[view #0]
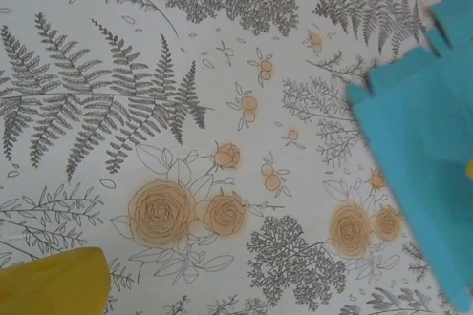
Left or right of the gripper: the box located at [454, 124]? right
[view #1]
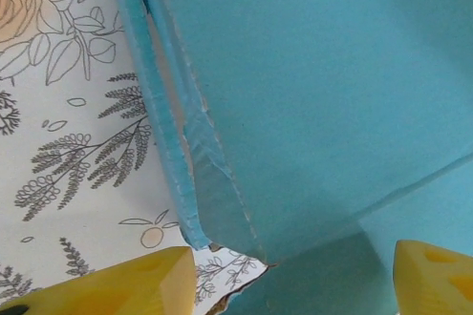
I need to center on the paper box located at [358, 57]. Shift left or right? right
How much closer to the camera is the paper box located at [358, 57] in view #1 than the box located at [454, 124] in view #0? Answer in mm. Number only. 281
